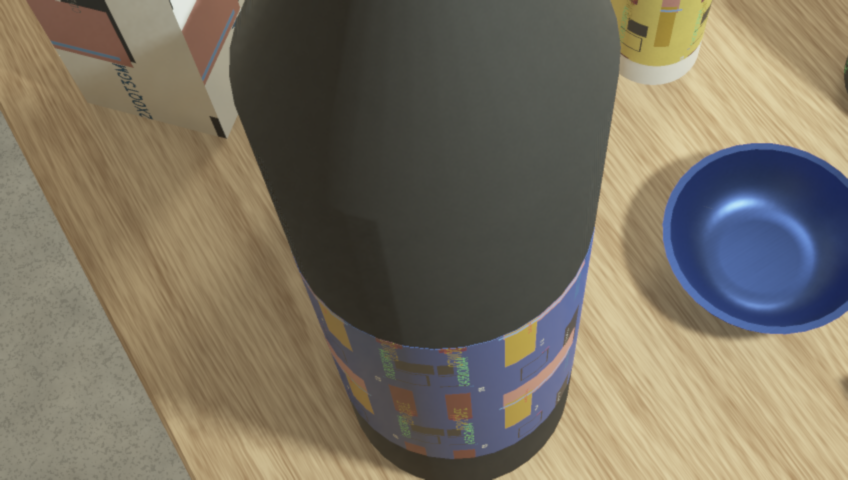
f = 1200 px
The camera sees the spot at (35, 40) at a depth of 56.1 cm.
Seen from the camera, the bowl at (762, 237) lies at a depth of 49.2 cm.
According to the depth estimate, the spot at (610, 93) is 25.9 cm from the camera.
